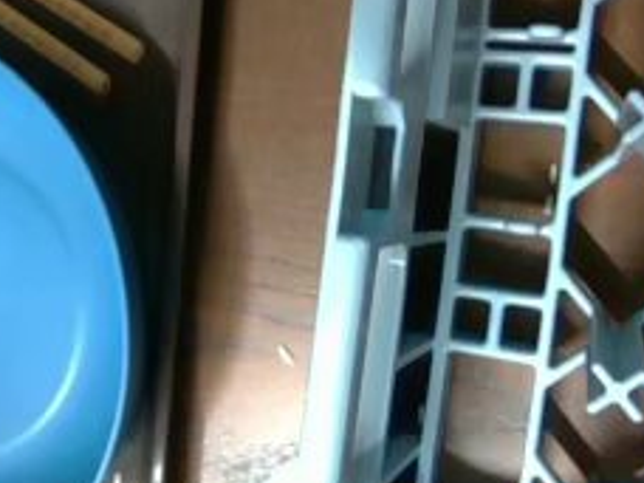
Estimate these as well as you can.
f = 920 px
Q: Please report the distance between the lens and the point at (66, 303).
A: About 12.6 in.
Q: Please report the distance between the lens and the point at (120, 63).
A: About 12.3 in.
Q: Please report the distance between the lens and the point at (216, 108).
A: About 12.1 in.
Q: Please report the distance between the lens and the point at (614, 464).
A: About 11.0 in.
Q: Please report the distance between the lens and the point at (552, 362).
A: About 10.6 in.
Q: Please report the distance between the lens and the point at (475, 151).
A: About 10.9 in.
